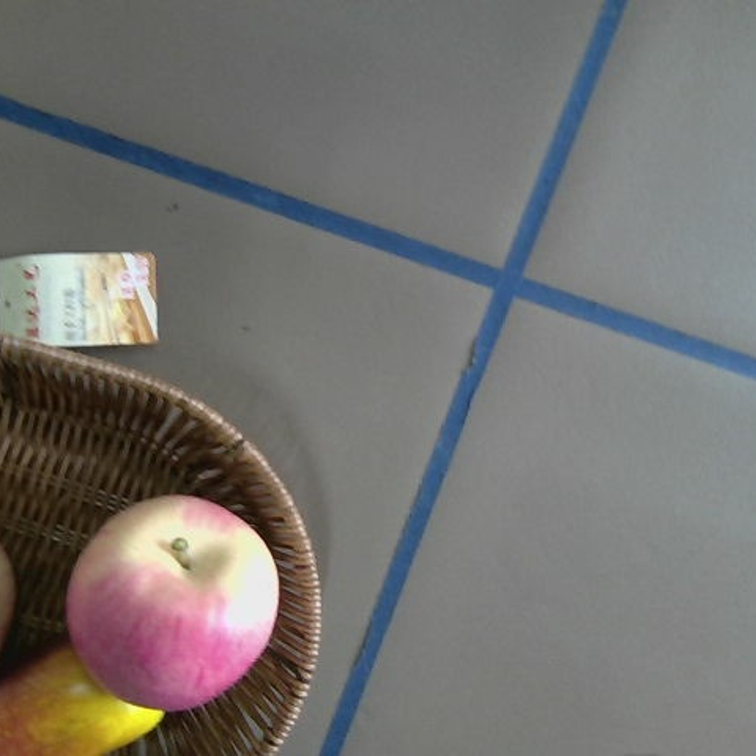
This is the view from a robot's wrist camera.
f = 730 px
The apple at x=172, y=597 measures 7.1 cm across.
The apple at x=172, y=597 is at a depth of 24.1 cm.
